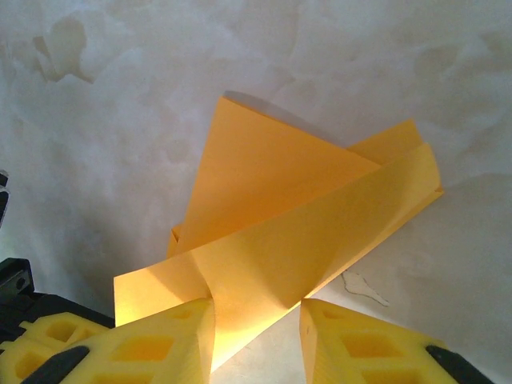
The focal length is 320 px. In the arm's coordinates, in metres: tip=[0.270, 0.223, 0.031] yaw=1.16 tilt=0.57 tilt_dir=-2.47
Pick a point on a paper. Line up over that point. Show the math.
Paper: at (317, 220)
Where the gripper would land: (263, 308)
Gap right in the image ≈ 0.015 m
Gap up in the image ≈ 0.029 m
Image right, in the arm's axes = (cos(yaw), sin(yaw)) = (cos(1.16), sin(1.16)) = (0.399, 0.917)
Image up, in the arm's axes = (-sin(yaw), cos(yaw)) = (-0.917, 0.399)
Move = gap right * image right + gap up * image up = 0.015 * (0.399, 0.917) + 0.029 * (-0.917, 0.399) = (-0.021, 0.025) m
Goal = tip + move = (0.270, 0.223) + (-0.021, 0.025) = (0.249, 0.248) m
Length of the move = sqrt((-0.021)^2 + 0.025^2) = 0.033 m
Lined up already (within 0.02 m)? 0.033 >= 0.02, so no
